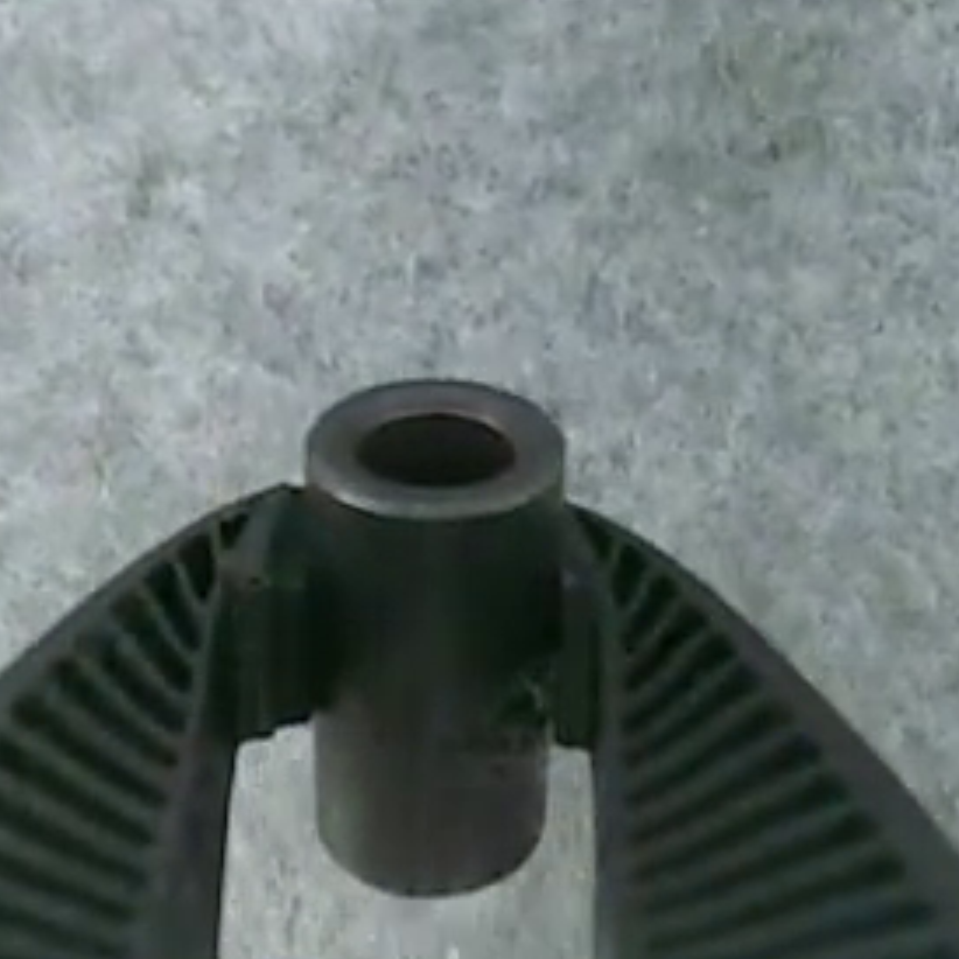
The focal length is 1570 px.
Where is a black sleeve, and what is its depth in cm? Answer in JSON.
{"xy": [435, 670], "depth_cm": 12.3}
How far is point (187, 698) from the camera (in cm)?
10.6
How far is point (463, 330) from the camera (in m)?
0.267
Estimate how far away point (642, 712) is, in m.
0.106
